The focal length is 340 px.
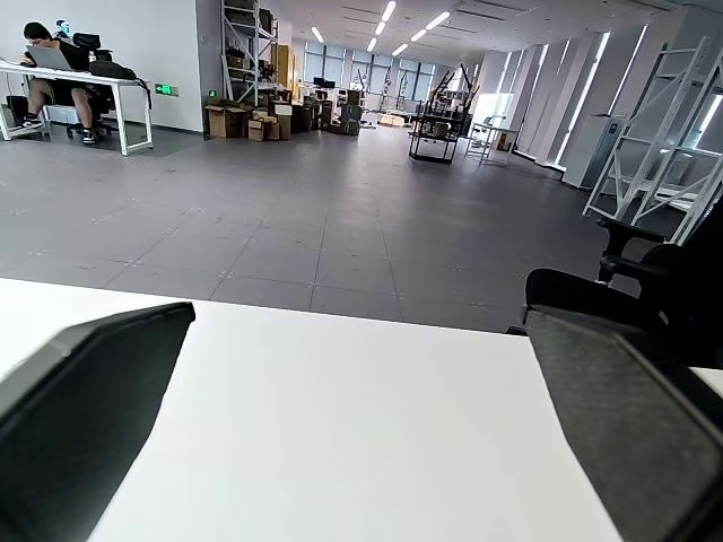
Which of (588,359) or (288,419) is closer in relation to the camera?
(588,359)

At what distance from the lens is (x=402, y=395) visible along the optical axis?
0.353 m

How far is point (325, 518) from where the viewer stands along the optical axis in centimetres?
24.5

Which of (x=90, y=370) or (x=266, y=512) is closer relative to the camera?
(x=90, y=370)

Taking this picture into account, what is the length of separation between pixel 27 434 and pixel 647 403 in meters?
0.096

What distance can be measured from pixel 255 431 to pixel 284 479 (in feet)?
0.163

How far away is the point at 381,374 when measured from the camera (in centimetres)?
37.4

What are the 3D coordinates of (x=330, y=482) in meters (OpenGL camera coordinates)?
(-0.024, -0.150, -0.267)

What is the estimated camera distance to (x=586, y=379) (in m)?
0.071

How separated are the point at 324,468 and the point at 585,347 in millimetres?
256

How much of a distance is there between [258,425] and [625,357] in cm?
29.6

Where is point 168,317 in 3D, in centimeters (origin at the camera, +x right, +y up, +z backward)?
(-4.8, -0.7, -8.5)

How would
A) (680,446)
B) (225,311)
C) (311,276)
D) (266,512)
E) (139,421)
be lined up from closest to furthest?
(680,446) < (139,421) < (266,512) < (225,311) < (311,276)

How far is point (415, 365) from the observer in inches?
15.48

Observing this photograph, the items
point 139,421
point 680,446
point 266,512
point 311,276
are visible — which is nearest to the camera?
point 680,446

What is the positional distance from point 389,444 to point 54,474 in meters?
0.283

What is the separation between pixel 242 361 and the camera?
0.360m

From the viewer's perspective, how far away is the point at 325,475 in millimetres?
271

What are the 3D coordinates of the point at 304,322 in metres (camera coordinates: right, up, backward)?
(-0.071, -0.041, -0.427)

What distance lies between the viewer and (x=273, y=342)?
0.390 m

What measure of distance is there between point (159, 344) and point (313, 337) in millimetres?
328

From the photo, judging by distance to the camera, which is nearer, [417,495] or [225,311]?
[417,495]

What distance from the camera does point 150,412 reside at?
0.080m
